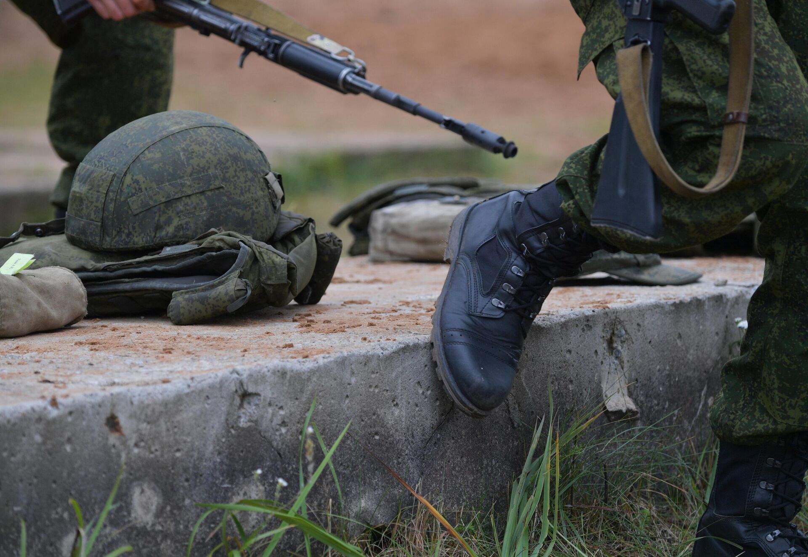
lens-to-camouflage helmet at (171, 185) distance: 174 cm.
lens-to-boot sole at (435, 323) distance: 154 cm.
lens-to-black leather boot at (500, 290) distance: 155 cm.
